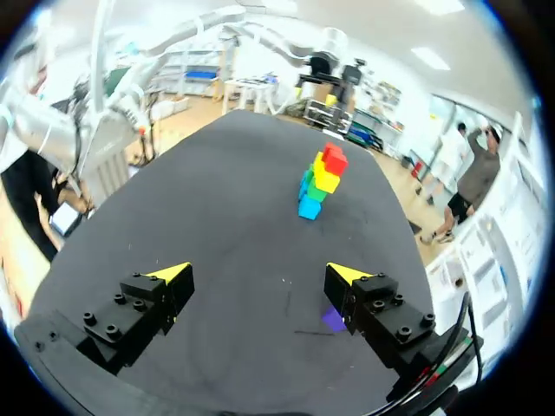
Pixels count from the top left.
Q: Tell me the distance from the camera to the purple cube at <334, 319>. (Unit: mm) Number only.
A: 177
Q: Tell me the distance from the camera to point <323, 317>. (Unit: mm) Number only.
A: 190
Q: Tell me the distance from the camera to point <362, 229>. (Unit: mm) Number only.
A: 332
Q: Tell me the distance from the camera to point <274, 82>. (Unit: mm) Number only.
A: 3127
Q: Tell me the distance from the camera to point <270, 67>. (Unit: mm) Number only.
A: 3395
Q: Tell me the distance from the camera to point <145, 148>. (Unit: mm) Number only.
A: 1475
